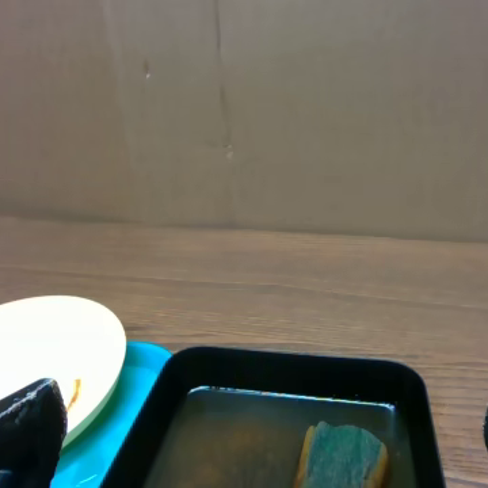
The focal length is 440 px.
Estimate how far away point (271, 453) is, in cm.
29.4
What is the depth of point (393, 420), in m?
0.312
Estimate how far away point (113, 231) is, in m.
0.667
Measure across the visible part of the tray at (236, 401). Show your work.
Real span ~ 18.6 cm
Edges: (137, 417), (431, 417)
Span in pixels = 431 - 137 = 294 px
